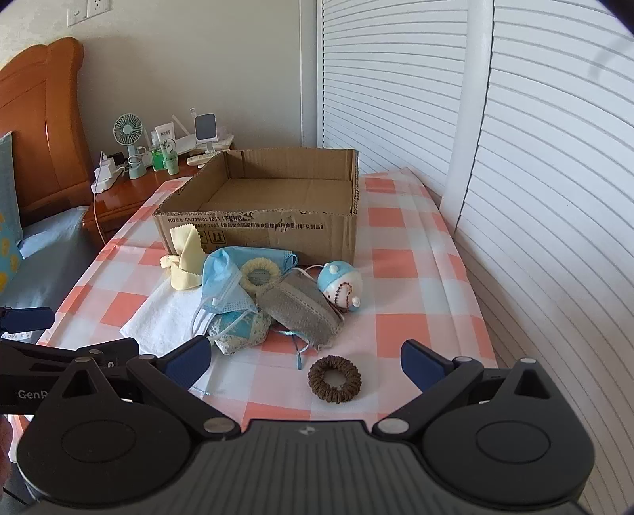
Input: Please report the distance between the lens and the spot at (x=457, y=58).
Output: 354 mm.
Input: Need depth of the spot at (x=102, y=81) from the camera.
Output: 678 mm.
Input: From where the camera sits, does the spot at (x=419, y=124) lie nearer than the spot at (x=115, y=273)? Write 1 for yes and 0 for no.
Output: 0
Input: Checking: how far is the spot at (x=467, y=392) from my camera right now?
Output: 76 mm.
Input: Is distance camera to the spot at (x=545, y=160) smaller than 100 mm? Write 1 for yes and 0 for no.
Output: 0
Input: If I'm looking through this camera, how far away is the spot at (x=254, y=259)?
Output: 318 mm.
